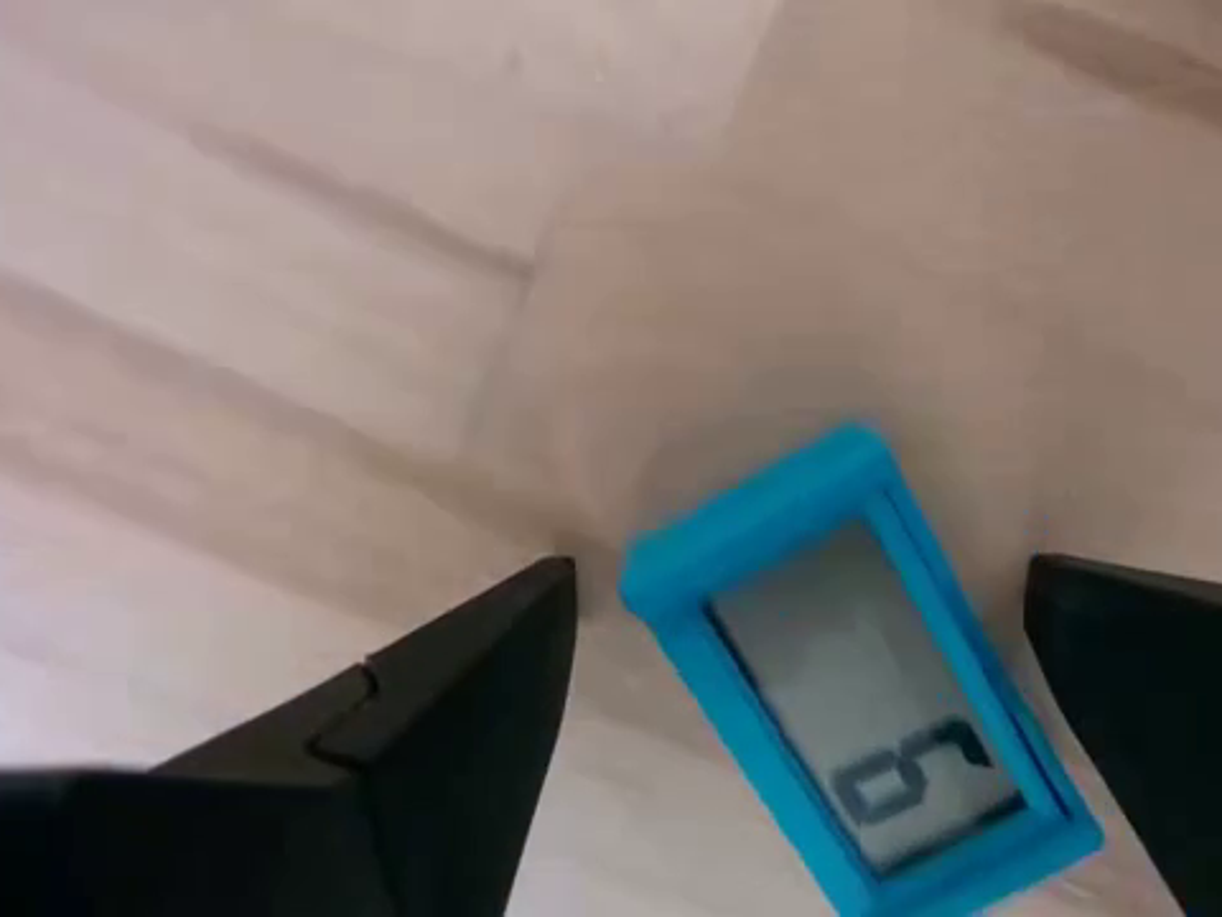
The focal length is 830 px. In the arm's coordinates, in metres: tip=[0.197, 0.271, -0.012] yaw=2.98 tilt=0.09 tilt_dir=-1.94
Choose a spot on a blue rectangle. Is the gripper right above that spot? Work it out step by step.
Blue rectangle: at (854, 678)
Spot straight below the gripper: (814, 597)
Offset right in the image ≈ 0.004 m
Offset up in the image ≈ -0.008 m
Image right, in the arm's axes = (cos(yaw), sin(yaw)) = (cos(2.98), sin(2.98)) = (-0.987, 0.161)
Image up, in the arm's axes = (-sin(yaw), cos(yaw)) = (-0.161, -0.987)
Move = offset right × image right + offset up × image up = 0.004 × (-0.987, 0.161) + (-0.008) × (-0.161, -0.987) = (-0.003, 0.009) m
Goal = tip + move = (0.197, 0.271) + (-0.003, 0.009) = (0.194, 0.280) m
Distance to move = √((-0.003)² + 0.009²) = 0.009 m
Lined up (within 0.02 m)? 0.009 < 0.02, so yes
